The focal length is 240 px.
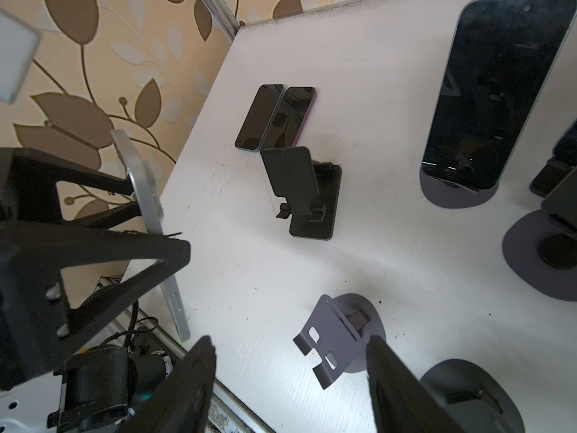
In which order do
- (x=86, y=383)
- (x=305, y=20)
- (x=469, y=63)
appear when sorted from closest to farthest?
(x=469, y=63), (x=86, y=383), (x=305, y=20)

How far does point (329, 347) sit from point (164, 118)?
0.623 metres

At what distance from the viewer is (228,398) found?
354 millimetres

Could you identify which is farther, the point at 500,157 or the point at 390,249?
the point at 390,249

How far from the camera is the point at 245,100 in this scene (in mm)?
556

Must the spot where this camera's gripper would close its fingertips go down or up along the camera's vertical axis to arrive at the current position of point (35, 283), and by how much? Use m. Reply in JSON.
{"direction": "up", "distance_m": 0.024}

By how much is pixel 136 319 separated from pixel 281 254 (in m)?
0.328

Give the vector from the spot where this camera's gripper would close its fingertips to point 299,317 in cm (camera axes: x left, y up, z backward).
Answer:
(-1.6, -8.4, -24.9)

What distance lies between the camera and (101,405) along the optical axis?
30.5cm

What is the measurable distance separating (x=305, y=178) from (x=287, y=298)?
0.169 m

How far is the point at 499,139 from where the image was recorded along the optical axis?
0.221 m

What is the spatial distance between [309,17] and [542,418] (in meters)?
0.698

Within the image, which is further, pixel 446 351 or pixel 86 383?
pixel 86 383

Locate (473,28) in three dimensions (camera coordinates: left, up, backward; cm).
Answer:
(-15.1, 14.4, -19.5)

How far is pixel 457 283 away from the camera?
276mm

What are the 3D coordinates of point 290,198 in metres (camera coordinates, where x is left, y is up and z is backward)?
(-0.004, 0.023, -0.335)

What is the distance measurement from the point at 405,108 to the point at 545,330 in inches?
11.74

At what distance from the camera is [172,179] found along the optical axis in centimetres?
59.2

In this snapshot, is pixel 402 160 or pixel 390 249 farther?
pixel 402 160

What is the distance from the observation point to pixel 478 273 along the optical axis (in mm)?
270

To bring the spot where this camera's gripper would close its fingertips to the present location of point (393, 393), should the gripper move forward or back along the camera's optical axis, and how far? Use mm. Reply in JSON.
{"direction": "back", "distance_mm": 18}

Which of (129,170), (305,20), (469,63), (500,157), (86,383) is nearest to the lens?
(129,170)

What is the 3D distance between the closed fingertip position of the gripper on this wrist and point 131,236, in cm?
9.7

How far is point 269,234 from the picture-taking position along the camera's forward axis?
1.351ft

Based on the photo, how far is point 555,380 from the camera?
0.223 m

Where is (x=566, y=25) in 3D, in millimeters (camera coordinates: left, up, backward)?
(-195, 125, -167)

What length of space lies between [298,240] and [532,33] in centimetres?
31.0
